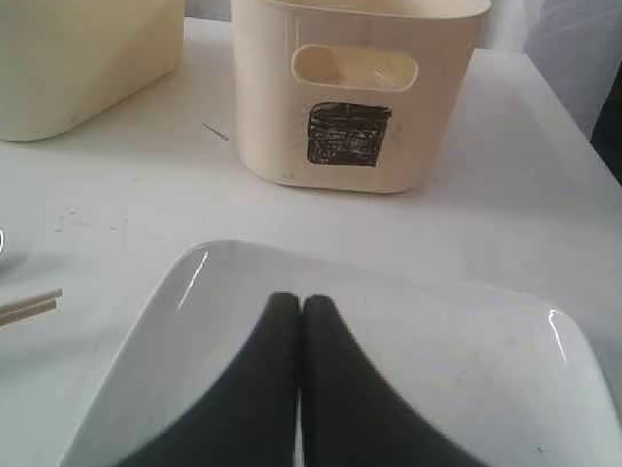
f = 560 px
* **the white plate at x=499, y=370 distance along gripper axis:** 16.0cm
* **left-right and up-down from the tool axis to the white plate:** right: 11.4cm / down: 13.9cm
